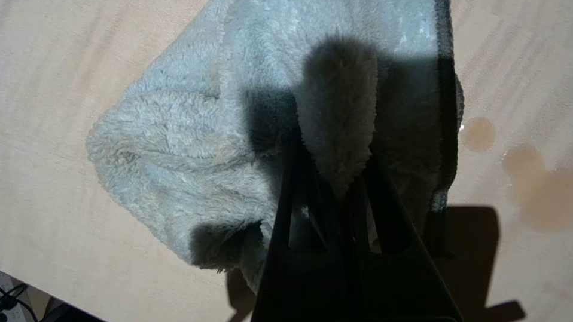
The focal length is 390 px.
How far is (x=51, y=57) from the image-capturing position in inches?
6.80

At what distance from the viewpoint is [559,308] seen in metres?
0.174

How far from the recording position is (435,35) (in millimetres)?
141

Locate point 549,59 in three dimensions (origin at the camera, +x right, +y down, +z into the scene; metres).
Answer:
(0.108, -0.042, 0.152)

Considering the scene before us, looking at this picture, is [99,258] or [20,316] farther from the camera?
[20,316]

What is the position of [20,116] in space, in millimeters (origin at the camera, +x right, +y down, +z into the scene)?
(-121, -21, 180)

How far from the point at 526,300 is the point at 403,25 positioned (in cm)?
13.8

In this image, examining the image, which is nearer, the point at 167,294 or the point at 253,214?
the point at 253,214

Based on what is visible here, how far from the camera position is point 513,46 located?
0.498 ft

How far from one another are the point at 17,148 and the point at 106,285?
0.077 m

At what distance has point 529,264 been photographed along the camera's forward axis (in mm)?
173

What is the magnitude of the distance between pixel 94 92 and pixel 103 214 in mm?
57

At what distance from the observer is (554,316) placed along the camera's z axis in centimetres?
17.5

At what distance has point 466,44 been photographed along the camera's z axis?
15.2cm

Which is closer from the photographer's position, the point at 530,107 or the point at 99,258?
the point at 530,107

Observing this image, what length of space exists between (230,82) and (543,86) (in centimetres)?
12.8

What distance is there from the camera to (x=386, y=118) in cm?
14.2

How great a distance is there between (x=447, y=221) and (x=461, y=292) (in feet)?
0.117

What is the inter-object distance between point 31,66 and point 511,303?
0.799 ft

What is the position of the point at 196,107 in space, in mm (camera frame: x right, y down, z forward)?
(-32, -19, 141)

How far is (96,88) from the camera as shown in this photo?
17.4 cm

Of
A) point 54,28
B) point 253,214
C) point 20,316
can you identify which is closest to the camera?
point 253,214

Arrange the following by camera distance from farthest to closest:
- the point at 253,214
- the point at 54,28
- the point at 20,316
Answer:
the point at 20,316, the point at 54,28, the point at 253,214
